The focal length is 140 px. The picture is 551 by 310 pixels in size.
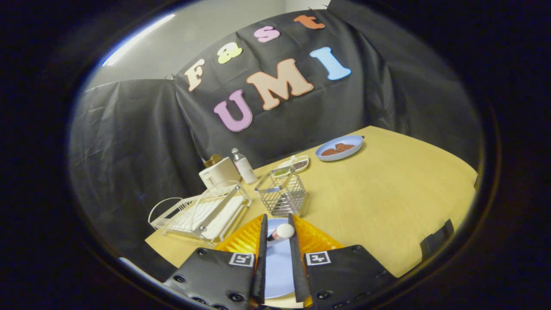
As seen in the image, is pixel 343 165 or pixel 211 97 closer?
pixel 343 165

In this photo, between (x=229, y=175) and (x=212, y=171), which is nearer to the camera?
(x=212, y=171)

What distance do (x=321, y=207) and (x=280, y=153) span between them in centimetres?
70.1

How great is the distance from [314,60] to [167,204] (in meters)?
1.47

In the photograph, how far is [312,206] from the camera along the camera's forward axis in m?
0.29

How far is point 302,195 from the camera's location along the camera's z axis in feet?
1.03

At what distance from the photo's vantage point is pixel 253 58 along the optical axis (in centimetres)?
69.9

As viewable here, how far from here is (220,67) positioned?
762 mm

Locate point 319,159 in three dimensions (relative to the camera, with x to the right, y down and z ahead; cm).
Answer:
(15.2, -0.3, 53.0)

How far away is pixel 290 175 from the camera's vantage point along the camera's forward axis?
0.29 metres

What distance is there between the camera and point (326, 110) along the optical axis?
756 millimetres

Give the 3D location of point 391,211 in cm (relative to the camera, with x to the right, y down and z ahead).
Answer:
(18.3, 9.6, 16.2)

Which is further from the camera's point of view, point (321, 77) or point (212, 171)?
point (321, 77)

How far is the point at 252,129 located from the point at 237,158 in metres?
0.39

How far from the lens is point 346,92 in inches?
26.30

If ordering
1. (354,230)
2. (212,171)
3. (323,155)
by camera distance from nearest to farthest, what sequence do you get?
(354,230), (323,155), (212,171)

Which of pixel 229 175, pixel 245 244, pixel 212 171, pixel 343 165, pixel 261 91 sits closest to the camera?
pixel 245 244

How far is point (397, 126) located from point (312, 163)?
0.66 metres

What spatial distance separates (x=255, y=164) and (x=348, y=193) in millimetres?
814

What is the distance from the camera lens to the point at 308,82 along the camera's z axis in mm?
718

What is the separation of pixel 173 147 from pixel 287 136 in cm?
85.4

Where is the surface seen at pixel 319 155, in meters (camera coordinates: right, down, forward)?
(0.159, -0.025, 0.553)

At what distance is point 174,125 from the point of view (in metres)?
0.86
